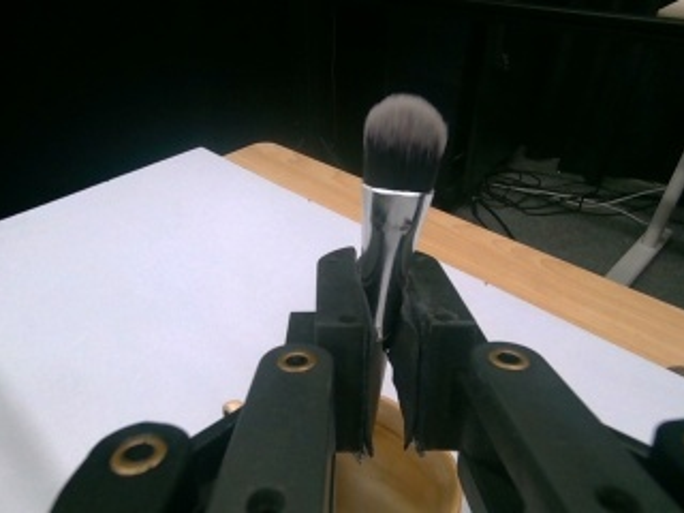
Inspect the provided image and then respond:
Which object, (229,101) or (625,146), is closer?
(229,101)

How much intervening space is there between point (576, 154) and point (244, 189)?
1.735 m

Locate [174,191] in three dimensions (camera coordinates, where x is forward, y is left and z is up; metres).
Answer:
(0.492, 0.180, 0.070)

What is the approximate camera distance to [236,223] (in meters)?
0.443

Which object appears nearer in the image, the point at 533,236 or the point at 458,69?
the point at 458,69

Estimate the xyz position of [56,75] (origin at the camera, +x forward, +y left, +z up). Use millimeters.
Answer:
(750, 472, 298)

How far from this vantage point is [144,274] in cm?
37.9

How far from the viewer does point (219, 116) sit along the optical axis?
3.481 feet

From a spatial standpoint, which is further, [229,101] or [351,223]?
[229,101]

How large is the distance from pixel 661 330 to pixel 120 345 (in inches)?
15.57

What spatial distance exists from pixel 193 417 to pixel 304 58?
116.7cm

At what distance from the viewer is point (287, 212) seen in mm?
456

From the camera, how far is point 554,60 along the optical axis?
68.09 inches

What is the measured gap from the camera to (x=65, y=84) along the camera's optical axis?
2.506 feet

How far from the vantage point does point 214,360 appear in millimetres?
307

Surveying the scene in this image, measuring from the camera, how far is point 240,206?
0.467 metres

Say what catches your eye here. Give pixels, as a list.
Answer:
- makeup brush (394, 204)

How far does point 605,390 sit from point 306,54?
3.873 ft
